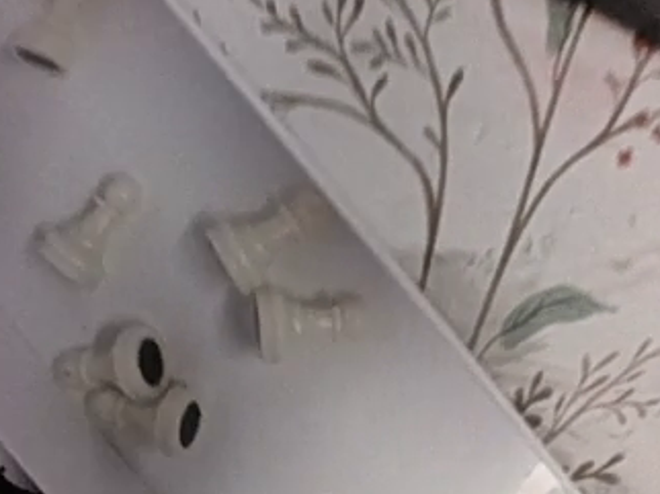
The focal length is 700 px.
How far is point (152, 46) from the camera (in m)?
0.146
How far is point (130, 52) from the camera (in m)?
0.146
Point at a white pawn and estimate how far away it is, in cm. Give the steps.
Location: (74, 244)
Opposite edges: (55, 268), (137, 185)
Span in the image = sqrt((137 - 55)**2 + (268 - 185)**2) = 117 px
Actual span ~ 2.5 cm
Depth = focal length * actual span / span in the image = 700 * 2.5 / 117 = 15.0 cm
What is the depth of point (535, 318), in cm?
14.9
